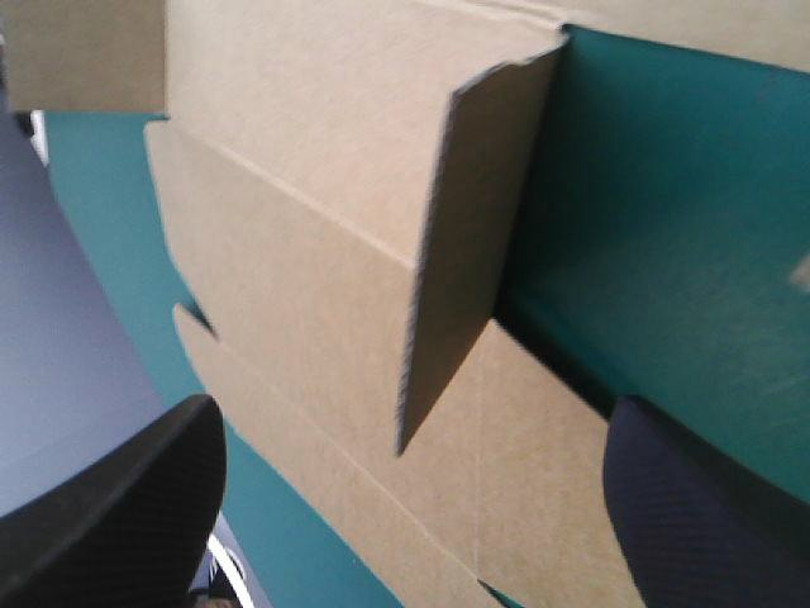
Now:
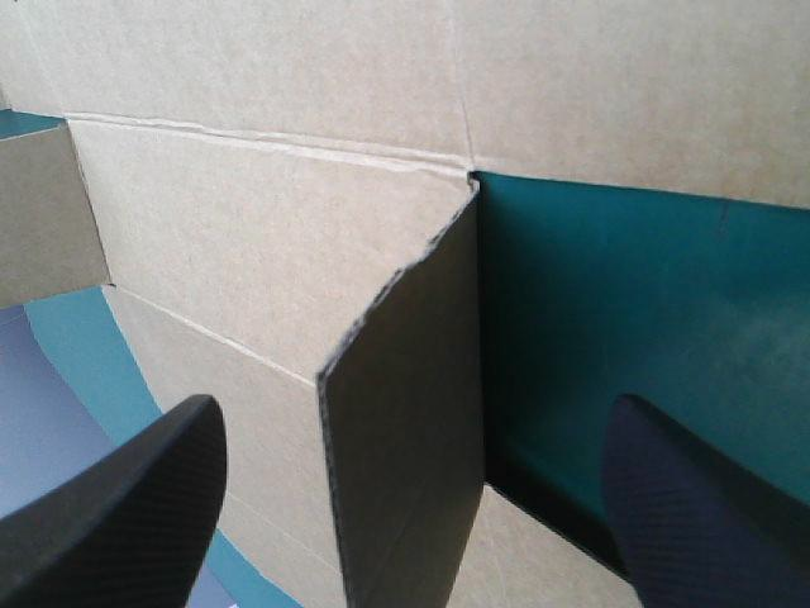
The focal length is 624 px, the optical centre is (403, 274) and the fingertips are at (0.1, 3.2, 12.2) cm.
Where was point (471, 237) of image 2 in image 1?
[549, 83]
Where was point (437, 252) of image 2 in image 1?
[531, 67]
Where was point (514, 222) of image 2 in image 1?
[589, 76]
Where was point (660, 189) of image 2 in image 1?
[724, 53]
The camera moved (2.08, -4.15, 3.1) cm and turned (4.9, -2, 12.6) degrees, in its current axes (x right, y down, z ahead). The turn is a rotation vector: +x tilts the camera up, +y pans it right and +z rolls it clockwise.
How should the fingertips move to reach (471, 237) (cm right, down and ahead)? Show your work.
Match in image 1: (549, 83)
Lens distortion: small
With the camera's turn undone = (549, 83) rotated by (-4.9, 2, -12.6) degrees = (529, 110)
Parallax in y = 110 - 237 = -127 px
Pixels from centre = 110 - 274 = -164 px
Depth = (focal length × move down - pixels from centre × move ahead) / parallax = (624 × (-4.15) - (-164) × 3.1) / (-127) = (-2589.6 - (-508.4)) / (-127) = -2081.2 / (-127) = 16.4 cm
Right of the camera = (x - centre x) × depth / focal length = (471 - 403) × 16.4 / 624 = 1.8 cm
Down from the camera = (y - centre y) × depth / focal length = (237 - 274) × 16.4 / 624 = -1.0 cm
Offset = (right, down, depth) - fingertips = (1.8, -1.0, 16.4) - (0.1, 3.2, 12.2) = (1.7, -4.2, 4.2) cm
Would the fingertips close on that exact spot? no
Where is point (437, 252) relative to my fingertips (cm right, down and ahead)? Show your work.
Match in image 1: (531, 67)
Lens distortion: small
With the camera's turn undone = (531, 67) rotated by (-4.9, 2, -12.6) degrees = (508, 99)
Parallax in y = 99 - 252 = -153 px
Pixels from centre = 99 - 274 = -175 px
Depth = (focal length × move down - pixels from centre × move ahead) / parallax = (624 × (-4.15) - (-175) × 3.1) / (-153) = (-2589.6 - (-542.5)) / (-153) = -2047.1 / (-153) = 13.4 cm
Right of the camera = (x - centre x) × depth / focal length = (437 - 403) × 13.4 / 624 = 0.7 cm
Down from the camera = (y - centre y) × depth / focal length = (252 - 274) × 13.4 / 624 = -0.5 cm
Offset = (right, down, depth) - fingertips = (0.7, -0.5, 13.4) - (0.1, 3.2, 12.2) = (0.6, -3.7, 1.2) cm
Would the fingertips close on that exact spot? no
